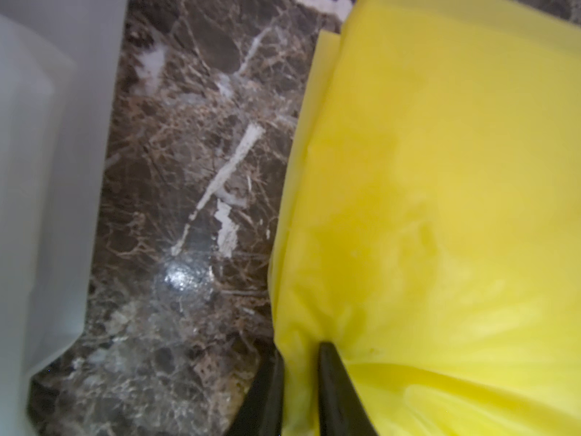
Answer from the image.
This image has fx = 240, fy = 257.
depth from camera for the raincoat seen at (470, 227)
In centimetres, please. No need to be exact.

9 cm

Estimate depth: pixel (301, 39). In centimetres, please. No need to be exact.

9 cm

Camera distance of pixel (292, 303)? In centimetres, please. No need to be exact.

9 cm

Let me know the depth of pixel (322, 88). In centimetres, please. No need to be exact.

9 cm

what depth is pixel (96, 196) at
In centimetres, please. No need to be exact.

9 cm

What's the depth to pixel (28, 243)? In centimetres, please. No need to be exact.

9 cm

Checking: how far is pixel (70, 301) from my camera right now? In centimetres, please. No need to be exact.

9 cm

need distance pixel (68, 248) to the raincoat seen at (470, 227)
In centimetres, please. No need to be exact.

15 cm

